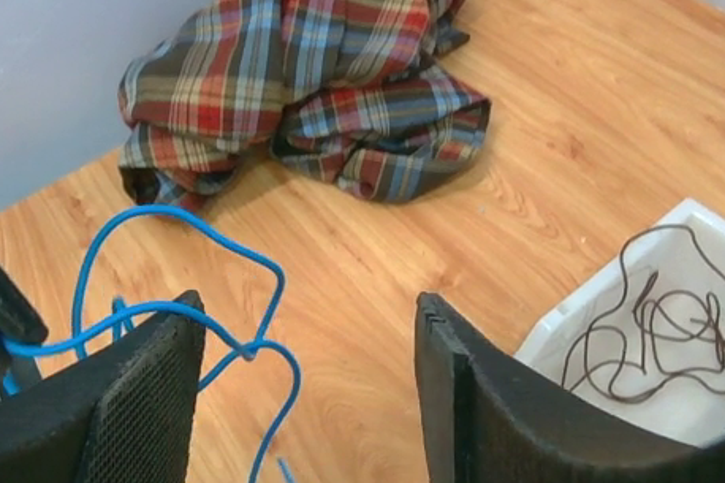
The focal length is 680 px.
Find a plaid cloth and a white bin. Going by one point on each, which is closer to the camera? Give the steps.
Plaid cloth: at (296, 70), depth ≈ 54.8 cm
White bin: at (687, 414), depth ≈ 43.1 cm
Compare the depths: 43.1 < 54.8
Closer: white bin
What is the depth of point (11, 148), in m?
0.651
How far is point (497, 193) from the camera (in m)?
0.567
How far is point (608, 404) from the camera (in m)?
0.442
